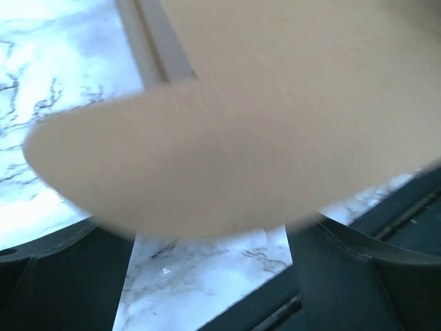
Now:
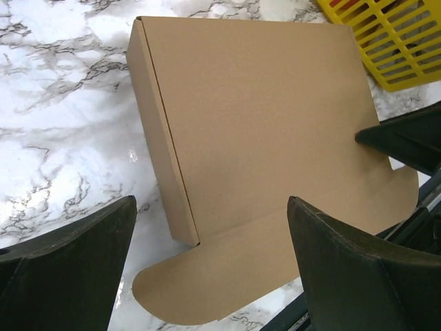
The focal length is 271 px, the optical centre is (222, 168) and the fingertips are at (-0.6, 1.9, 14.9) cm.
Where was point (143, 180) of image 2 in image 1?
[127, 83]
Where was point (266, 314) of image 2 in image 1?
[289, 253]
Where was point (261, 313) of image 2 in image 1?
[283, 251]
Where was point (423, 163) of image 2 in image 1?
out of view
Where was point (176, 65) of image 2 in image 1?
out of view
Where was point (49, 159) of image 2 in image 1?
[14, 54]
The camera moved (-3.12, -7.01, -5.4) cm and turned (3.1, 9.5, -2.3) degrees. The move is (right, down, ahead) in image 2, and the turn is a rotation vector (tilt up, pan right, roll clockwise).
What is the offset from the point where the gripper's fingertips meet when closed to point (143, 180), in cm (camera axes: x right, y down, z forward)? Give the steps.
In image 1: (127, 83)
Lens distortion: small
Without the rotation = (127, 83) rotated by (-3.1, -9.5, 2.3) degrees = (79, 88)
Parallax in y = 88 - 180 = -92 px
Pixels from centre = 88 - 168 = -80 px
Depth = (focal length * move down - pixels from centre * move ahead) / parallax = (271 * (-7.01) - (-80) * (-5.4)) / (-92) = (-1899.71 - 432) / (-92) = -2331.71 / (-92) = 25.3 cm
Right of the camera = (x - centre x) * depth / focal length = (143 - 222) * 25.3 / 271 = -7.4 cm
Down from the camera = (y - centre y) * depth / focal length = (180 - 168) * 25.3 / 271 = 1.1 cm
Offset = (right, down, depth) - fingertips = (-7.4, 1.1, 25.3) - (-0.6, 1.9, 14.9) = (-6.8, -0.8, 10.4) cm
Would closing now pinch that exact spot? no
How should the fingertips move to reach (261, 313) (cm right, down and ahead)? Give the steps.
In image 1: (283, 251)
Lens distortion: small
Without the rotation = (283, 251) rotated by (-3.1, -9.5, 2.3) degrees = (234, 267)
Parallax in y = 267 - 313 = -46 px
Pixels from centre = 267 - 168 = 99 px
Depth = (focal length * move down - pixels from centre * move ahead) / parallax = (271 * (-7.01) - 99 * (-5.4)) / (-46) = (-1899.71 - (-534.6)) / (-46) = -1365.11 / (-46) = 29.7 cm
Right of the camera ~ 4.3 cm
Down from the camera ~ 16.1 cm
Offset = (right, down, depth) - fingertips = (4.3, 16.1, 29.7) - (-0.6, 1.9, 14.9) = (4.9, 14.2, 14.8) cm
Would closing now pinch that exact spot? no
